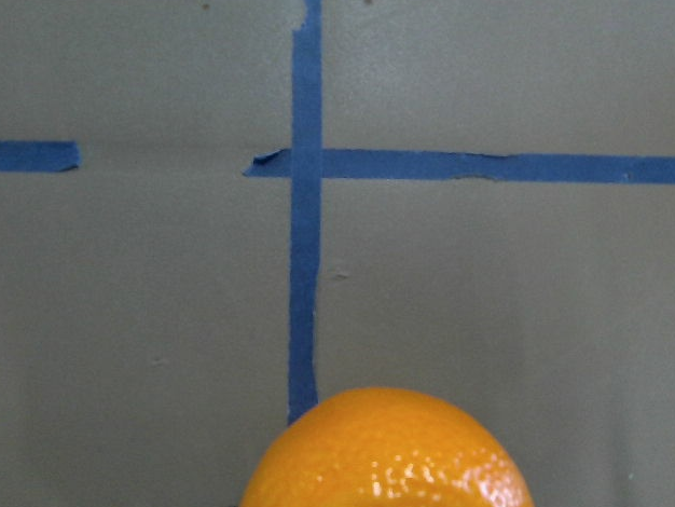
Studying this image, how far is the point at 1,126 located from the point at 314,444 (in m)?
0.139

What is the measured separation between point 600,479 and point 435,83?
0.475 ft

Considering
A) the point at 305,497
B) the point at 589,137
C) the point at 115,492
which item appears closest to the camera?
the point at 305,497

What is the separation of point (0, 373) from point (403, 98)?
15.6cm

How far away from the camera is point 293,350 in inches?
6.34

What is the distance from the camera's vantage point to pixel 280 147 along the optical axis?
166mm

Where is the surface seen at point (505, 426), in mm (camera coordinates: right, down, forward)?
(55, 57, 165)

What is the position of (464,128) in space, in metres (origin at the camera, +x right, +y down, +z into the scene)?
(0.044, -0.043, 0.172)

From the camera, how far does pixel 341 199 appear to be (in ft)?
0.545

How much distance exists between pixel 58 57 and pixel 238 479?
0.485 ft

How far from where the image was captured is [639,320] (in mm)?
172

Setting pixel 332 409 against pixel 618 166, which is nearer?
pixel 332 409

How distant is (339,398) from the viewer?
0.141 meters

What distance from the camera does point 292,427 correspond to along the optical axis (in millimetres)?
136

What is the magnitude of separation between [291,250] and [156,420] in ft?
0.222

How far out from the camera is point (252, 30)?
168 mm

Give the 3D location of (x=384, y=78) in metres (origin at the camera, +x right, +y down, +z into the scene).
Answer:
(0.016, -0.060, 0.171)

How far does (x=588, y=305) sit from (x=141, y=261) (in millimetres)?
150

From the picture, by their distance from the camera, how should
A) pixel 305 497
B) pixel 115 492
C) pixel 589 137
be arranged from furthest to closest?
pixel 589 137 > pixel 115 492 > pixel 305 497

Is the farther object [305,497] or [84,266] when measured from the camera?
[84,266]

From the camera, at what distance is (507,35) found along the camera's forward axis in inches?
6.92

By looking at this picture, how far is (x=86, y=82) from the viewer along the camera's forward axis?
16.2cm
